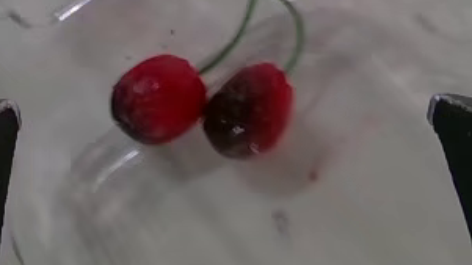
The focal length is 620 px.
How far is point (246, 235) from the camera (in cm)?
19.3
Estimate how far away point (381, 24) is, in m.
0.205
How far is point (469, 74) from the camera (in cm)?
19.2
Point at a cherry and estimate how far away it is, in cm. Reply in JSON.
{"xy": [159, 99], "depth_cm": 18.9}
